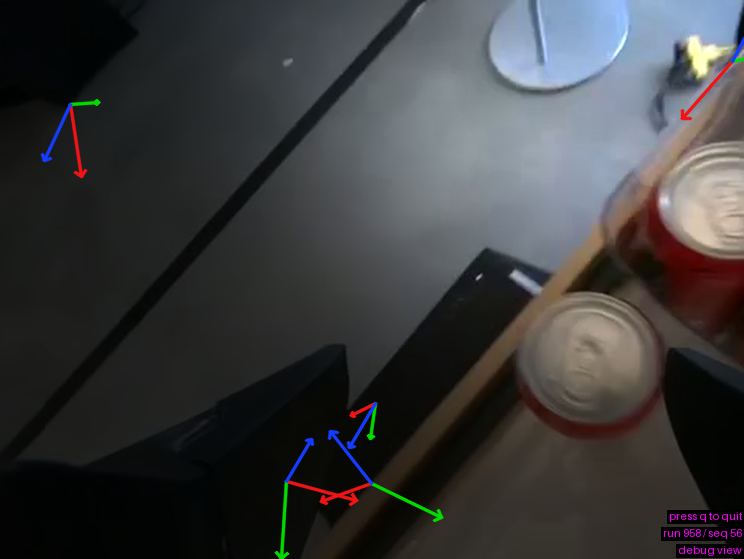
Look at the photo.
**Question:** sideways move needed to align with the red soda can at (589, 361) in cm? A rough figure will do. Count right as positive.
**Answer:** 5

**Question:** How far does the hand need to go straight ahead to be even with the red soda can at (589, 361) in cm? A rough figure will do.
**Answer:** 9

